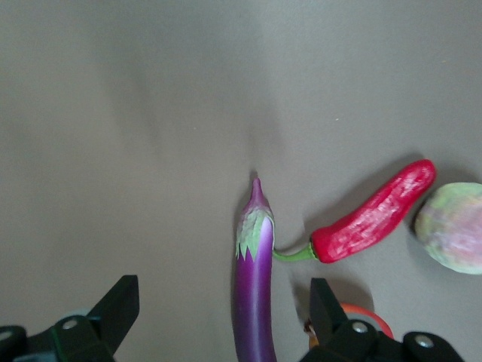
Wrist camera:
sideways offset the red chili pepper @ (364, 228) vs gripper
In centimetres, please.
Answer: 12.2 centimetres to the right
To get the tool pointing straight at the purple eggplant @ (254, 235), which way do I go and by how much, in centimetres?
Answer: 2.1 centimetres to the right, 0.5 centimetres up
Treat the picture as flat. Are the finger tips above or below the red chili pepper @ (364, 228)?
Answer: below
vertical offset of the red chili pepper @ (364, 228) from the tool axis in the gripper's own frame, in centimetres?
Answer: 1.2 centimetres up
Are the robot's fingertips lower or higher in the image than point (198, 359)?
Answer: higher
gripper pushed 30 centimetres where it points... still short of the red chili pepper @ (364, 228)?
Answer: nope
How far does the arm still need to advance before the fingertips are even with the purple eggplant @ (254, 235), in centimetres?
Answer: 10.8 centimetres
